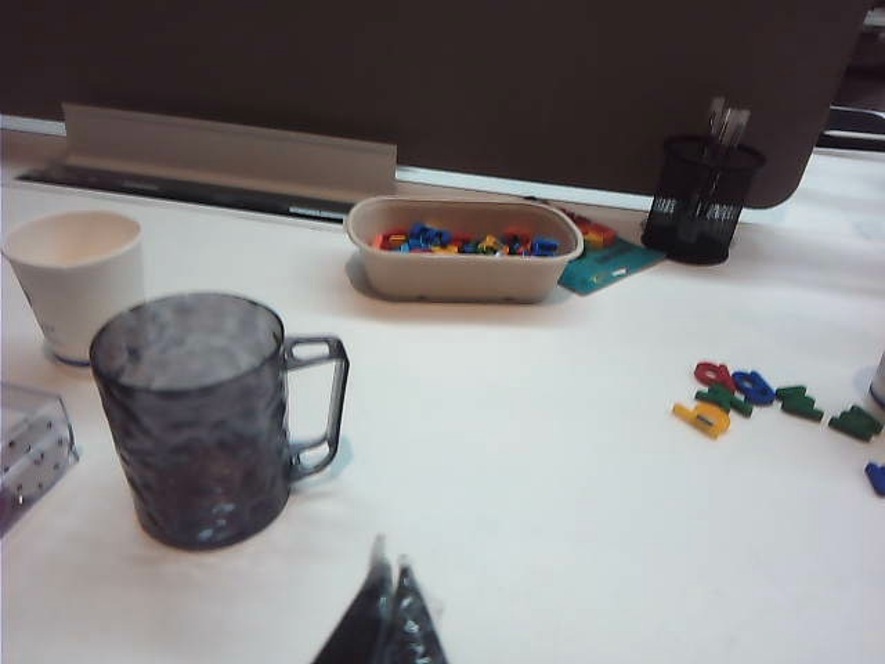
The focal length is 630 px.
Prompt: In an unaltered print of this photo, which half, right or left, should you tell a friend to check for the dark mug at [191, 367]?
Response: left

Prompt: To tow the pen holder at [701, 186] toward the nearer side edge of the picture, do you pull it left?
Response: no

